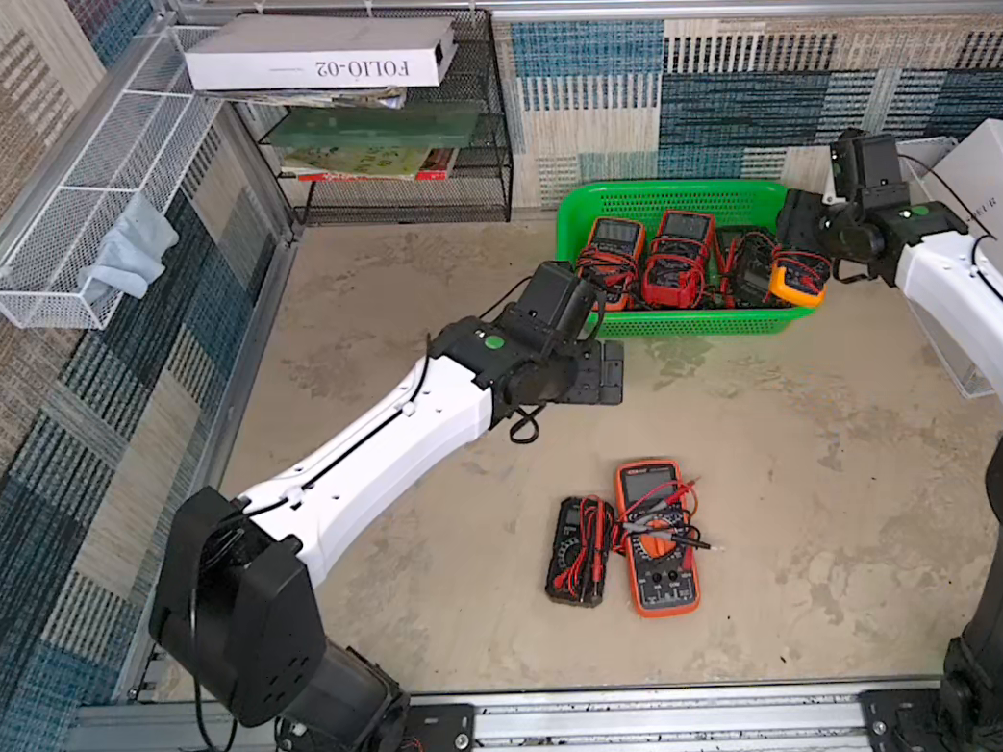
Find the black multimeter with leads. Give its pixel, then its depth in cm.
(586, 527), 85.5 cm
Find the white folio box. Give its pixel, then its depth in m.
(424, 45), 0.809 m
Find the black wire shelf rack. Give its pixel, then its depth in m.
(442, 154), 1.061 m
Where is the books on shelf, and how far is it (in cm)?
(312, 141), 94.2 cm
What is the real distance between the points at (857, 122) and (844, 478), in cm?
55.6
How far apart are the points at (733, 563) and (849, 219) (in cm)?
42.6
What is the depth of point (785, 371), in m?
1.036
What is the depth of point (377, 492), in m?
0.488
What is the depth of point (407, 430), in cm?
51.2
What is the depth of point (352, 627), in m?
0.825
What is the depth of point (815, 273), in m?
0.894
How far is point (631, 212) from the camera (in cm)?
116.2
